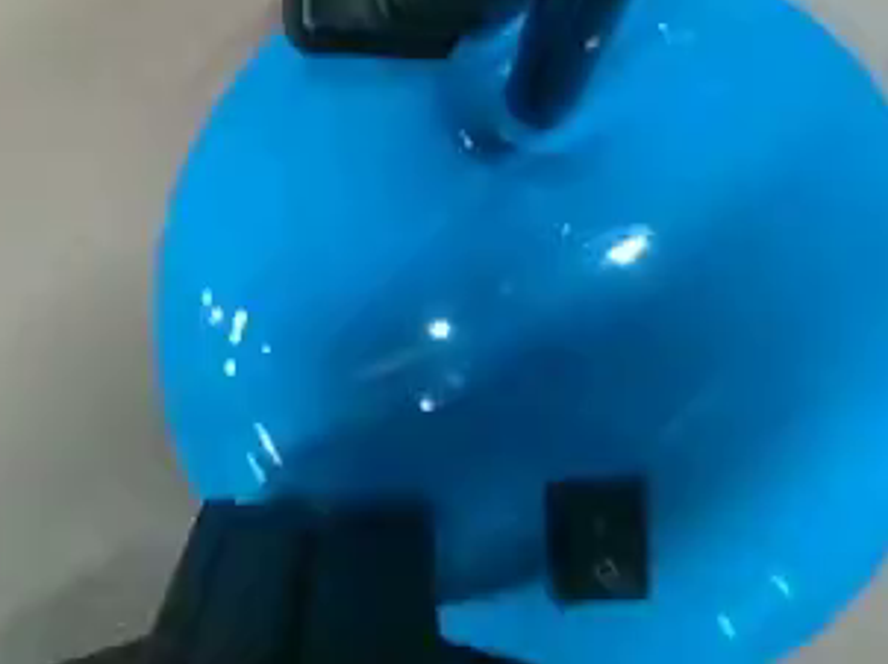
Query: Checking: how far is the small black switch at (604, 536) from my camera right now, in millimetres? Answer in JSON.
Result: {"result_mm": 166}
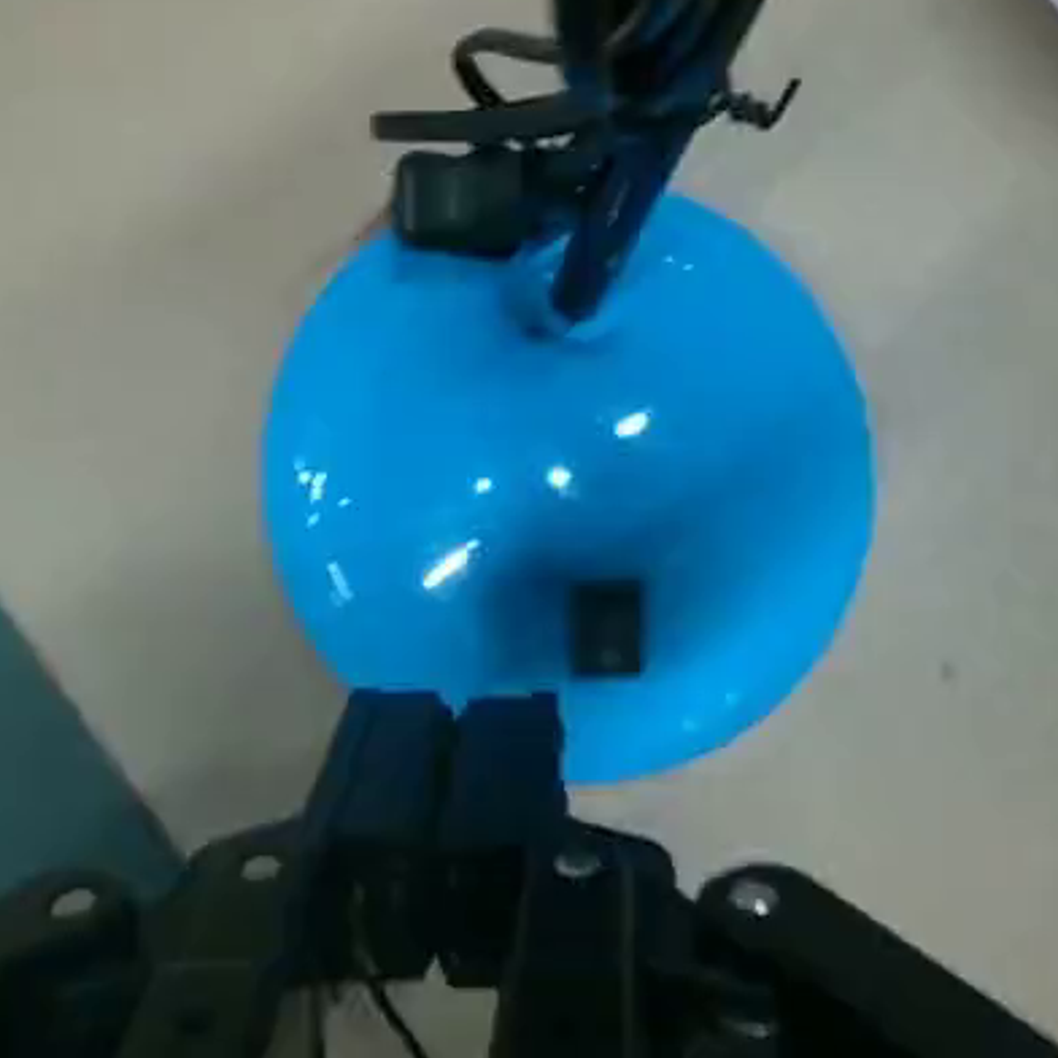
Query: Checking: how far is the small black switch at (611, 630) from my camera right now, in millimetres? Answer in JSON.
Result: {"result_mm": 204}
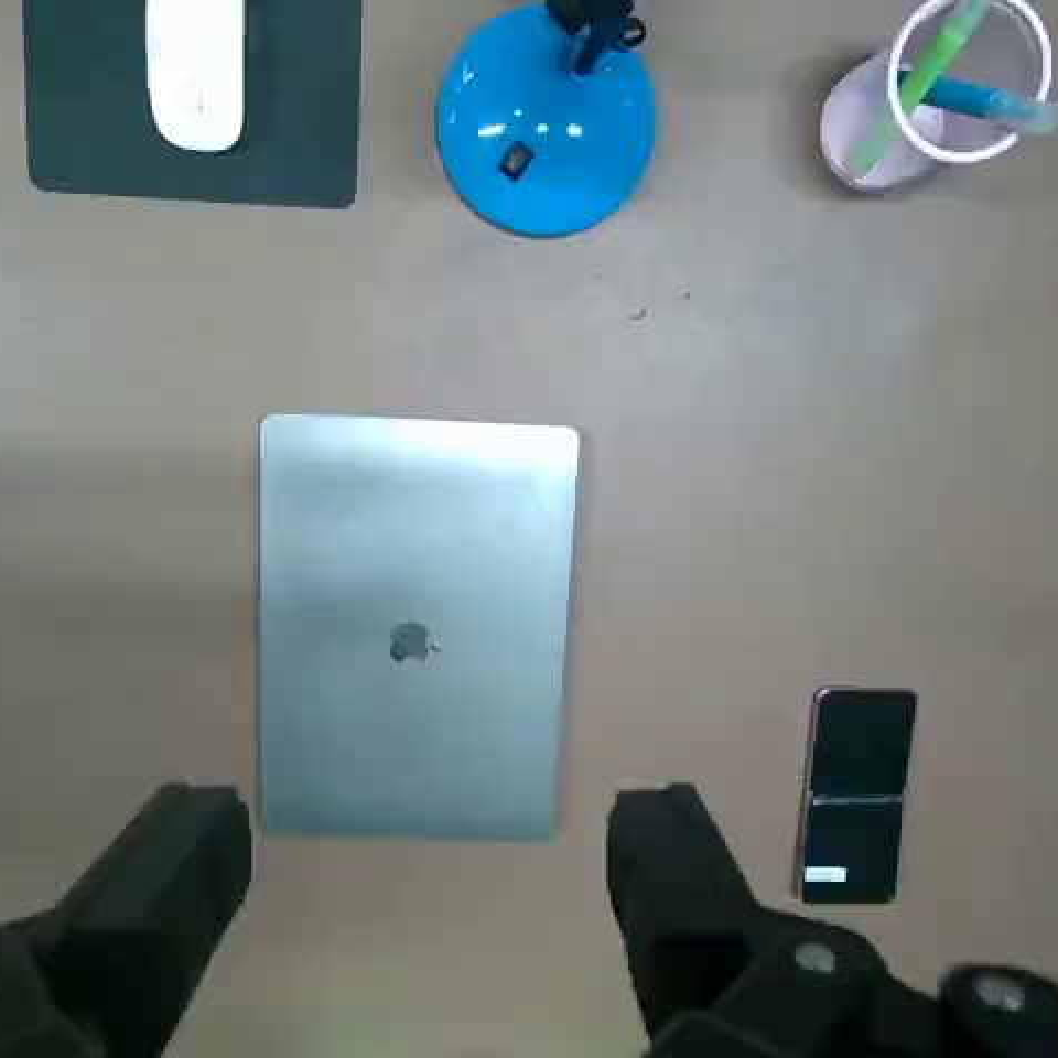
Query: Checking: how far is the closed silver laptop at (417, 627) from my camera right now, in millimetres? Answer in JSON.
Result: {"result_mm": 597}
